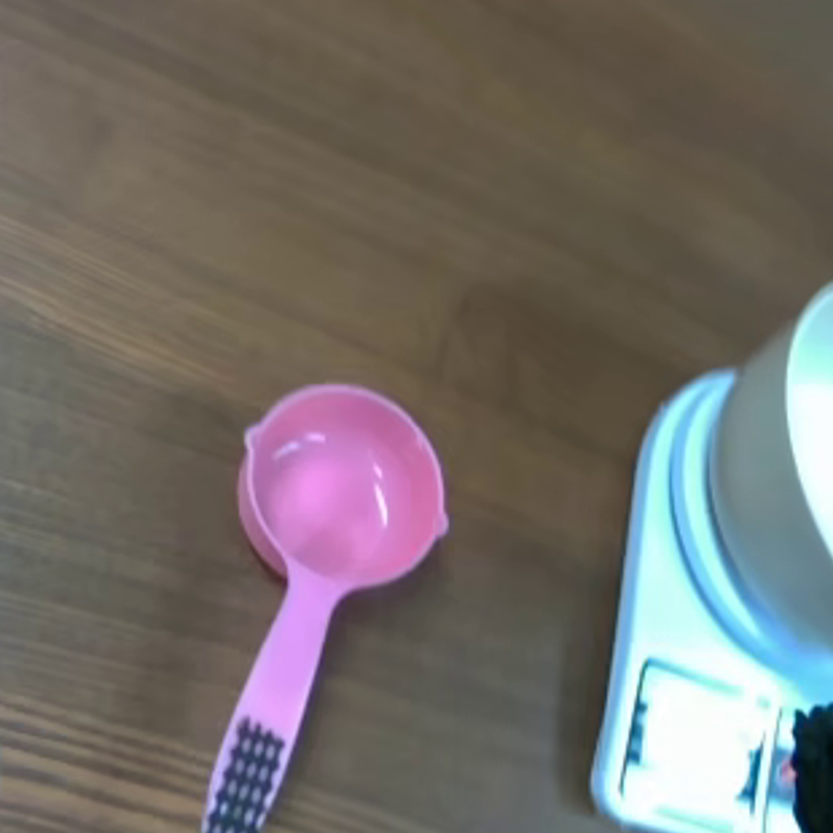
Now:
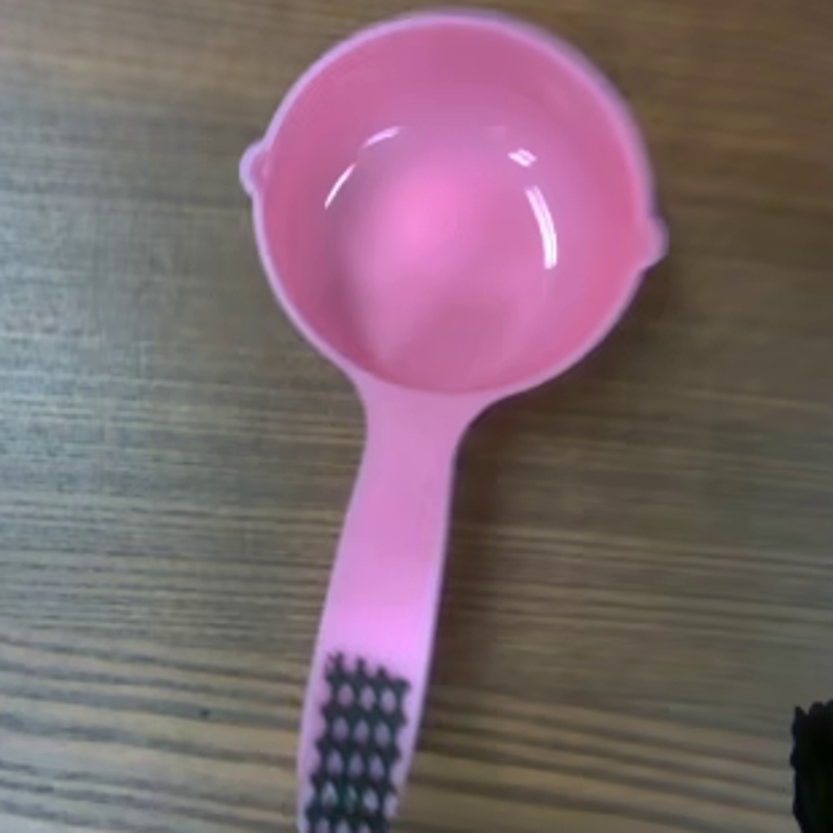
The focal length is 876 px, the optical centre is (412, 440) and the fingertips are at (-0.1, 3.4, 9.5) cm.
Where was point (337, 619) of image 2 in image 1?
[249, 698]
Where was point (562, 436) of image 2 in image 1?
[370, 630]
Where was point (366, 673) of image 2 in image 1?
[261, 733]
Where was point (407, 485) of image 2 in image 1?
[304, 624]
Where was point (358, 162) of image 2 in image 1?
[294, 447]
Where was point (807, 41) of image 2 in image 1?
[516, 448]
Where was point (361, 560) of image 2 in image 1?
[270, 664]
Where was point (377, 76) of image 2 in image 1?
[321, 408]
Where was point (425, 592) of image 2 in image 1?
[303, 692]
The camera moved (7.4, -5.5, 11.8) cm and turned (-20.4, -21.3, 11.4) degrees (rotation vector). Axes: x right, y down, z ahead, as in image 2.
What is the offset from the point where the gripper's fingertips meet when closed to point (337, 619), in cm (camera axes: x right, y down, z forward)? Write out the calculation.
In image 1: (249, 698)
Lens distortion: small
Corrected for the turn = (249, 698) rotated by (20.4, 21.3, -11.4) degrees = (602, 372)
Shift in x = 602 − 337 = 265 px
Pixels from centre = 602 − 412 = 190 px
Depth = (focal length × move right − pixels from centre × move ahead) ÷ shift = (876 × 7.4 − 190 × 11.8) ÷ 265 = (6482.4 − 2242) ÷ 265 = 4240.4 ÷ 265 = 16.0 cm
Right of the camera = (x − centre x) × depth ÷ focal length = (337 − 412) × 16.0 ÷ 876 = -1.4 cm
Down from the camera = (y − centre y) × depth ÷ focal length = (619 − 440) × 16.0 ÷ 876 = 3.3 cm
From the fingertips = (right, down, depth) − fingertips = (-1.4, 3.3, 16.0) − (-0.1, 3.4, 9.5) = (-1.3, -0.1, 6.5) cm
Between the fingers? no
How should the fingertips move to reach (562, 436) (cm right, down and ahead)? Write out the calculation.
In image 1: (370, 630)
Lens distortion: small
Corrected for the turn = (370, 630) rotated by (20.4, 21.3, -11.4) degrees = (715, 285)
Shift in x = 715 − 562 = 153 px
Pixels from centre = 715 − 412 = 303 px
Depth = (focal length × move right − pixels from centre × move ahead) ÷ shift = (876 × 7.4 − 303 × 11.8) ÷ 153 = (6482.4 − 3575.4) ÷ 153 = 2907 ÷ 153 = 19.0 cm
Right of the camera = (x − centre x) × depth ÷ focal length = (562 − 412) × 19.0 ÷ 876 = 3.3 cm
Down from the camera = (y − centre y) × depth ÷ focal length = (436 − 440) × 19.0 ÷ 876 = -0.1 cm
From the fingertips = (right, down, depth) − fingertips = (3.3, -0.1, 19.0) − (-0.1, 3.4, 9.5) = (3.4, -3.5, 9.5) cm
Between the fingers? no
